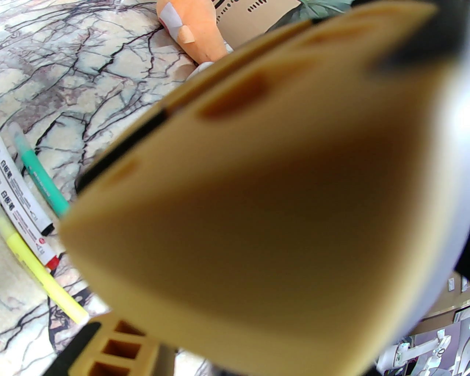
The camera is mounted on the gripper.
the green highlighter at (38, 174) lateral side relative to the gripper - left
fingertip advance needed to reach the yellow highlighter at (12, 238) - 0.050 m
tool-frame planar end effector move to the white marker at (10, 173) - 0.167 m to the left, then 0.019 m up
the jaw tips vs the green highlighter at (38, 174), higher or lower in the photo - lower
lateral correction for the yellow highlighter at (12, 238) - left
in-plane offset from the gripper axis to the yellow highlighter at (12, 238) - 0.157 m to the left, then 0.023 m down
